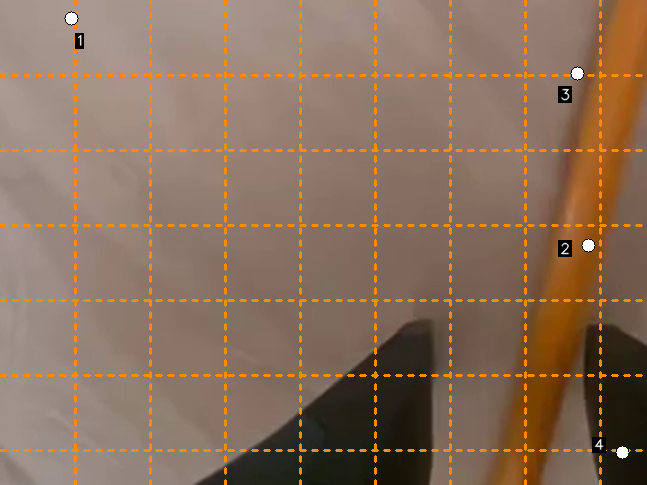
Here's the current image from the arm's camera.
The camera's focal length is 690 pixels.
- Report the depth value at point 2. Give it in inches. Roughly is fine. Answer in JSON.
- {"estimate_in": 4}
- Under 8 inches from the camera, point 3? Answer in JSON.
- {"estimate": true}
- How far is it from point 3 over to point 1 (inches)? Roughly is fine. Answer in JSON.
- {"estimate_in": 3}
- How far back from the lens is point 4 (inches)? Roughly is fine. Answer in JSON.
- {"estimate_in": 3}
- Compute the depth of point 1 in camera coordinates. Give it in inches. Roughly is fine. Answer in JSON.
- {"estimate_in": 4}
